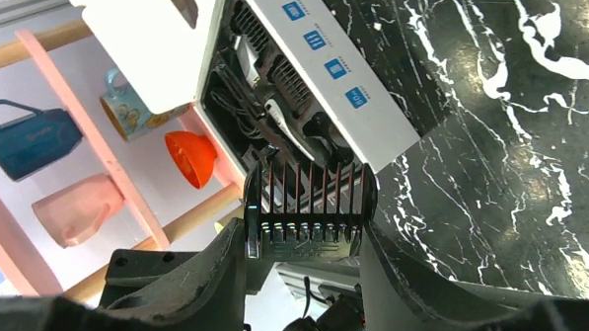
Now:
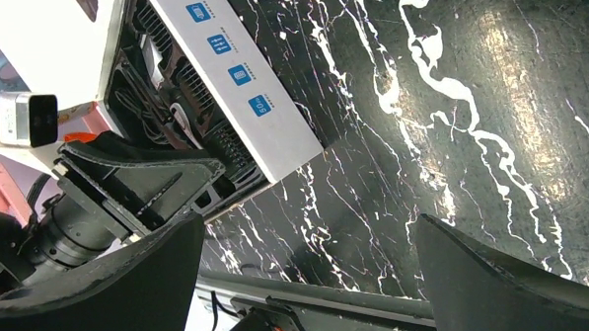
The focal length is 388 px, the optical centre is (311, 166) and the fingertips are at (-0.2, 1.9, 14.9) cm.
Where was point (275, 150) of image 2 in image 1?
[371, 141]
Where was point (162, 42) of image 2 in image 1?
[258, 43]
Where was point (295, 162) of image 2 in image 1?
[391, 152]
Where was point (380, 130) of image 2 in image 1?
[484, 116]
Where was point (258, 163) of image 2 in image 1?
[358, 154]
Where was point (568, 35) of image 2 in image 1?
out of view
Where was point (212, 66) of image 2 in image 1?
[309, 62]
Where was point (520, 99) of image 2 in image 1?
out of view
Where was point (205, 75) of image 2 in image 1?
[303, 71]
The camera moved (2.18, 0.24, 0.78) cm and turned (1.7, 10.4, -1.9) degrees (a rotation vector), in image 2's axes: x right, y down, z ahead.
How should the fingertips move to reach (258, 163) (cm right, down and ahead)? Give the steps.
Same point in image 1: (358, 154)
Lens distortion: small
Without the rotation = (358, 154) rotated by (-1.7, -10.4, 1.9) degrees = (287, 166)
Disparity in x = 287 − 258 = 29 px
Pixels from centre = 287 − 311 = -24 px
Depth = (focal length × move right − pixels from centre × move ahead) ÷ disparity = (388 × 2.18 − (-24) × 0.78) ÷ 29 = (845.84 − (-18.72)) ÷ 29 = 864.56 ÷ 29 = 29.8 cm
Right of the camera = (x − centre x) × depth ÷ focal length = (258 − 311) × 29.8 ÷ 388 = -4.1 cm
Down from the camera = (y − centre y) × depth ÷ focal length = (163 − 166) × 29.8 ÷ 388 = -0.2 cm
From the fingertips = (right, down, depth) − fingertips = (-4.1, -0.2, 29.8) − (-0.2, 1.9, 14.9) = (-3.9, -2.1, 14.9) cm
Between the fingers? no
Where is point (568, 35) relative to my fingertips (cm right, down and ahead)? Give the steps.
Same point in image 1: out of view, so can't triangulate
Depth ≈ 17.7 cm
Right of the camera ≈ 11.9 cm
Down from the camera ≈ -6.1 cm
From the fingertips = (right, down, depth) − fingertips = (11.9, -6.1, 17.7) − (-0.2, 1.9, 14.9) = (12.1, -8.0, 2.8) cm
Between the fingers? no
